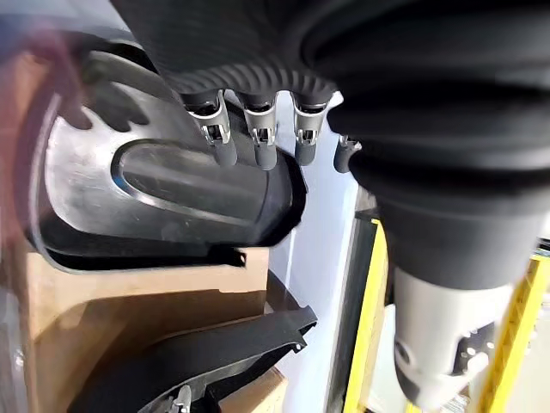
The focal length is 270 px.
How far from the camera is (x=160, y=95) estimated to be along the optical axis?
264 millimetres

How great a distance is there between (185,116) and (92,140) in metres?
0.095

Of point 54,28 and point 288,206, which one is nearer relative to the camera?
point 54,28

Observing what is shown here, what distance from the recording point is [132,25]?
0.069 meters

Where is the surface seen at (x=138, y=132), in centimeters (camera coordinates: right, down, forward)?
(-13.5, -8.5, 25.7)

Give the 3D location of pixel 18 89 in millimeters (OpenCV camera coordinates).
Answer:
(-177, -89, 180)

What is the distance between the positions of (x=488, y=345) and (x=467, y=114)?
5.3cm

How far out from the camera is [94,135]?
0.227m

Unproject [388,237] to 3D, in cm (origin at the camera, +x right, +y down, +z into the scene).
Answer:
(2.7, 0.4, 6.7)

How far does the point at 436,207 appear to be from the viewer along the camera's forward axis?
0.052 m

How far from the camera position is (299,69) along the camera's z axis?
7.2 centimetres

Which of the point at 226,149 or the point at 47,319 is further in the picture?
the point at 47,319

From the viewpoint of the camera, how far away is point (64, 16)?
0.188m

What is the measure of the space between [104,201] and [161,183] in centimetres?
5.8

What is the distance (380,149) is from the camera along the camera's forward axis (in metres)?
0.062

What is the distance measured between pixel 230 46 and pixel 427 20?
46 millimetres

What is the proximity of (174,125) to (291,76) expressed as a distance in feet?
0.793

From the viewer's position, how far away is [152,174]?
0.275 m

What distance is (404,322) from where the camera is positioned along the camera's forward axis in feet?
0.228

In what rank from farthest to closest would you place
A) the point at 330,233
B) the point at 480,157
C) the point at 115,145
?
the point at 330,233
the point at 115,145
the point at 480,157

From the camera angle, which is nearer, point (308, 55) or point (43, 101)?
point (308, 55)

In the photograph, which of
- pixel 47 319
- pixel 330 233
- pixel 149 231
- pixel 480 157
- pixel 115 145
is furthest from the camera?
pixel 330 233

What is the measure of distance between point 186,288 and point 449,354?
0.271 metres
